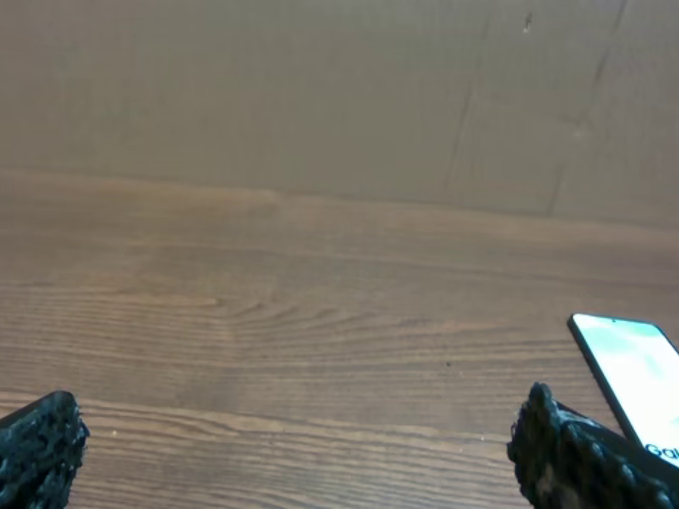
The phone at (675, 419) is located 34.6 centimetres from the end effector's fingertips.
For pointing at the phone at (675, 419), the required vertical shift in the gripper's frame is down.
